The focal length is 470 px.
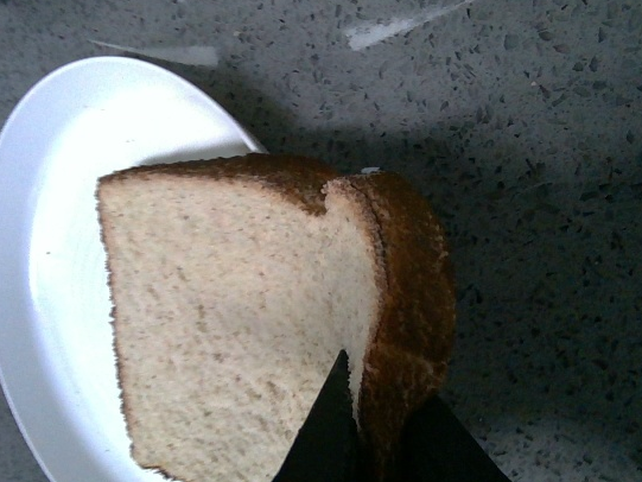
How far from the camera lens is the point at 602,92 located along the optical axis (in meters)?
0.100

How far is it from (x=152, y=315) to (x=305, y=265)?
0.234 ft

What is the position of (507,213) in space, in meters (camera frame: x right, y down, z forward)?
(0.044, -0.007, 0.113)

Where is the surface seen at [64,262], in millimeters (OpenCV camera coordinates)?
(-113, 10, 207)

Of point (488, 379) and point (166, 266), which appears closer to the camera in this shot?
point (488, 379)

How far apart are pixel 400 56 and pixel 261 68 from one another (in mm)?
44

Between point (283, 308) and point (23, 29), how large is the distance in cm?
18.1

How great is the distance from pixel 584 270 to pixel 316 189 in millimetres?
64

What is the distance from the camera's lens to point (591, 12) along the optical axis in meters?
0.100

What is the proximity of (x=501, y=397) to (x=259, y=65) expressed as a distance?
0.380 ft

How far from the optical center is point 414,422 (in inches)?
2.88

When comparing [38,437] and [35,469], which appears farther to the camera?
[35,469]

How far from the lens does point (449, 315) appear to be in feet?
0.249

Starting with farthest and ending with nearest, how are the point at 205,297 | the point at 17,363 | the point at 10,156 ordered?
the point at 17,363, the point at 10,156, the point at 205,297

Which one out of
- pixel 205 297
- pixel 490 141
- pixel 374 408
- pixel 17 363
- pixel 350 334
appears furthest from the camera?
pixel 17 363

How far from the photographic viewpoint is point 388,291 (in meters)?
0.073

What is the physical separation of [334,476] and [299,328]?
2.17 inches

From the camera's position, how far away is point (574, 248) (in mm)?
107

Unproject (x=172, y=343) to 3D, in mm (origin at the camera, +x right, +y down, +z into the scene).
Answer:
(-48, 33, 152)

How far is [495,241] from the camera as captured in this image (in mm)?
115

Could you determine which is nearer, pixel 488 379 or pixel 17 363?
pixel 488 379

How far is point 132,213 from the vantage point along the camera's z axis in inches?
5.97

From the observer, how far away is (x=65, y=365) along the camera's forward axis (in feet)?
0.715
